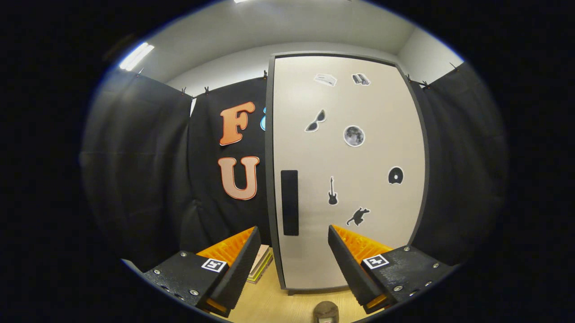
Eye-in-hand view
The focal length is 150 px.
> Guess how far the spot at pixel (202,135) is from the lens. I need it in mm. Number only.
891
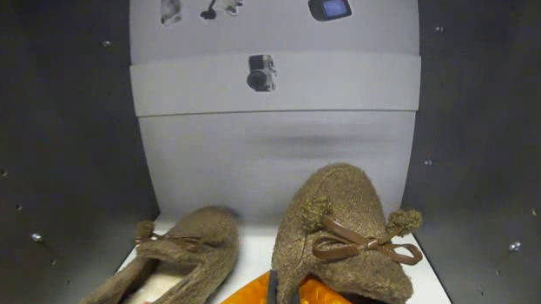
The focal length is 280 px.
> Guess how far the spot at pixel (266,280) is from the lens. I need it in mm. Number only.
130
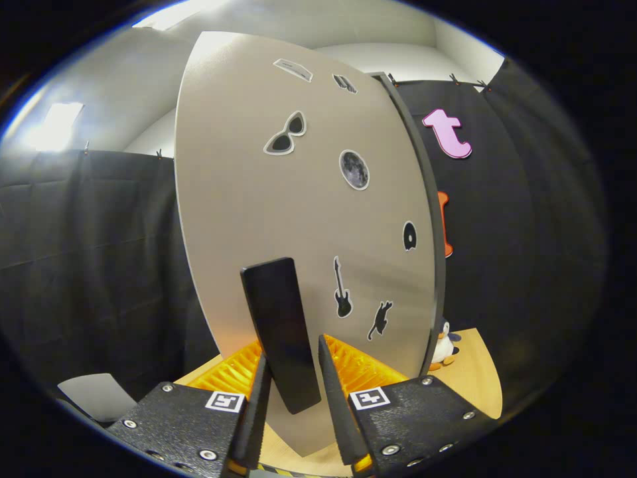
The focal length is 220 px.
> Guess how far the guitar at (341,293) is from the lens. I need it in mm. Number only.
169
